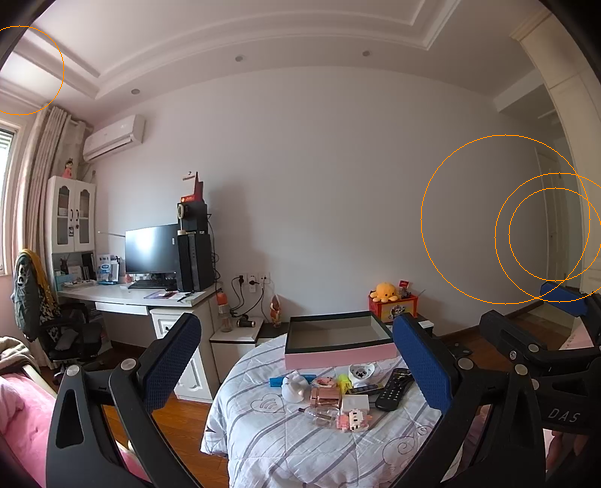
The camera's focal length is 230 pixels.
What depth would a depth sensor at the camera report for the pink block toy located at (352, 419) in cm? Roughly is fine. 29 cm
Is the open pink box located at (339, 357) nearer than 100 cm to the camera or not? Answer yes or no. yes
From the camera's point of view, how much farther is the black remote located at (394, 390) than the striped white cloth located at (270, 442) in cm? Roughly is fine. 9 cm
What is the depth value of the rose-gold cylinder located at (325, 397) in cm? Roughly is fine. 34 cm
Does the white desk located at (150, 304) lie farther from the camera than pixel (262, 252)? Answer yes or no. no
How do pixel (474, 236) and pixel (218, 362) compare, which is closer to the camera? pixel (218, 362)
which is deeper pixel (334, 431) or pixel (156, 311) pixel (156, 311)
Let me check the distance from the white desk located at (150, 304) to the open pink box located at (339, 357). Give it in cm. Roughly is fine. 115 cm
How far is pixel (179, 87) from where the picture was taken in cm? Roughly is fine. 166 cm
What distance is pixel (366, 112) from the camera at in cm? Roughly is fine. 166 cm
